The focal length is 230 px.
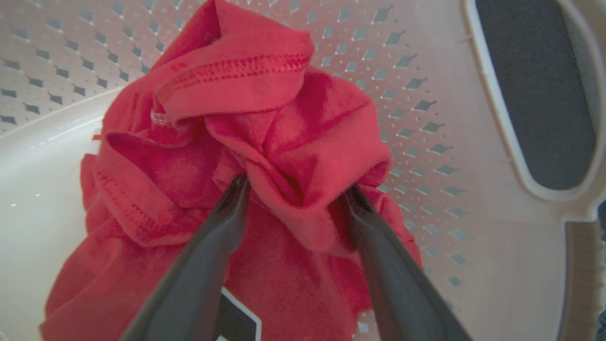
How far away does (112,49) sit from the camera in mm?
121

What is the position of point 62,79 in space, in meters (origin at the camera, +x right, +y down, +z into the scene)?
(-0.129, -0.044, 0.119)

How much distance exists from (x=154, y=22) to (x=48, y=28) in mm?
44

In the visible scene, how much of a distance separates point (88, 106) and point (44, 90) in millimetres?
23

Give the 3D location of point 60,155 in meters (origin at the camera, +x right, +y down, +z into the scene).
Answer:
(-0.147, -0.004, 0.135)

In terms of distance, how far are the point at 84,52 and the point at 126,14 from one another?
30 mm

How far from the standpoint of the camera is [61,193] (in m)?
0.135

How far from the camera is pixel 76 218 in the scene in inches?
5.44

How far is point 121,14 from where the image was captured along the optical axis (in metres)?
0.107

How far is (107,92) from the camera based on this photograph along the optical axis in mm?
141

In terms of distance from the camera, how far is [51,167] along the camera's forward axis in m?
0.133

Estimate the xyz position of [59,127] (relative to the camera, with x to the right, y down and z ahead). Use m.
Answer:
(-0.146, -0.021, 0.134)

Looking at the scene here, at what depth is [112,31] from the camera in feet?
0.368

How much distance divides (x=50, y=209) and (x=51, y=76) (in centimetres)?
7.9

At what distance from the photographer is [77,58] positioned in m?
0.114

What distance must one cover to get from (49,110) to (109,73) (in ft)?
0.131

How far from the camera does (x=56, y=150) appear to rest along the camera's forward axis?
0.134 m
